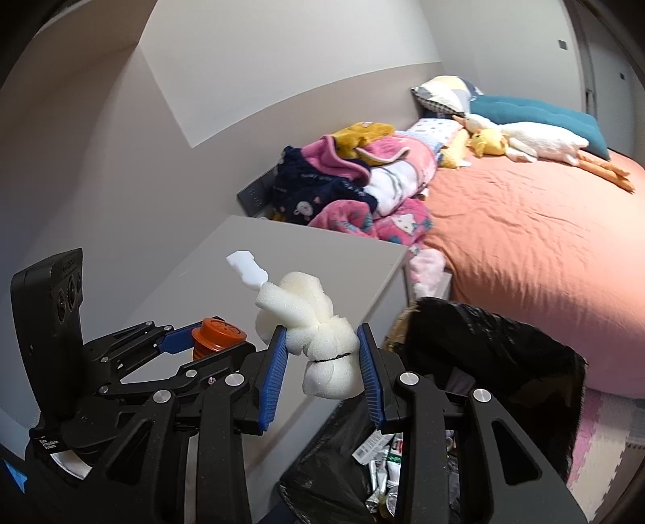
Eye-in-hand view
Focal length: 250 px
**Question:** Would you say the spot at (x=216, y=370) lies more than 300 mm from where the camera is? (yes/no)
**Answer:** No

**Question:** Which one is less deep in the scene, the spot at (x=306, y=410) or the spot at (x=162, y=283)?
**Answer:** The spot at (x=306, y=410)

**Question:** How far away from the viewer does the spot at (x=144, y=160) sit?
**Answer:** 414 mm

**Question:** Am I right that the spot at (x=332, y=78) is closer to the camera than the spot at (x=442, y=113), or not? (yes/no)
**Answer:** Yes

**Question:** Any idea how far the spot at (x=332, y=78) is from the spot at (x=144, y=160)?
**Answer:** 747 mm

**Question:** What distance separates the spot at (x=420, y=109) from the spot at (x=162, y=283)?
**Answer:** 1792 mm

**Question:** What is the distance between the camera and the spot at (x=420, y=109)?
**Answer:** 1359 mm

